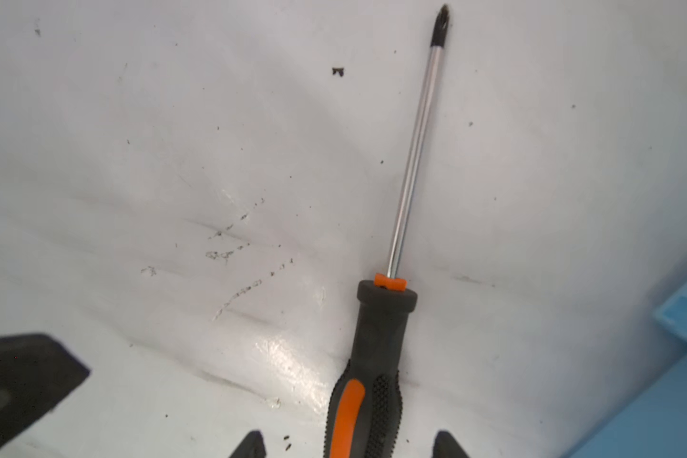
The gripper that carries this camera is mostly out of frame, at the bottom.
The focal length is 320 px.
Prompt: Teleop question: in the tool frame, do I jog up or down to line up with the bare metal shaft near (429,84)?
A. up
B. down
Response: A.

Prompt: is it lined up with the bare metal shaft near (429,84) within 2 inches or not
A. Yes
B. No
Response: B.

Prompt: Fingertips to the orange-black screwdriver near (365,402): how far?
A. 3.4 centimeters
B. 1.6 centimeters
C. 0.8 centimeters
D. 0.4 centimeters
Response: A.

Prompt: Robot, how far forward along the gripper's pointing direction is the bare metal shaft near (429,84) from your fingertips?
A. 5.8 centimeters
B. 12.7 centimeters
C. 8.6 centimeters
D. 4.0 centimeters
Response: C.

